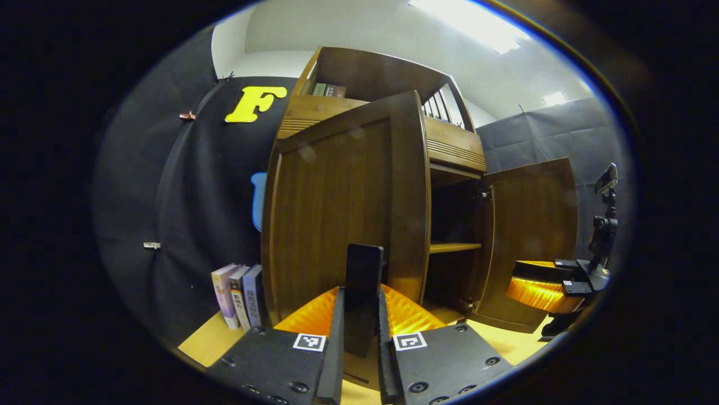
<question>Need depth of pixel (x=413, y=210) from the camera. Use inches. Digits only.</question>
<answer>6.3</answer>
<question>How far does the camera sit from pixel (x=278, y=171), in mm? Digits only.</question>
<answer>311</answer>
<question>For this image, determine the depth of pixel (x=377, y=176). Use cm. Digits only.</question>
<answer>19.1</answer>
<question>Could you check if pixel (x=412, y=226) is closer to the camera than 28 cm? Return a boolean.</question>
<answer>True</answer>
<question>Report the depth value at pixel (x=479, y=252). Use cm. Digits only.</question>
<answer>42.4</answer>
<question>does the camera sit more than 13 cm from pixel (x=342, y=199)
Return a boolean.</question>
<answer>True</answer>
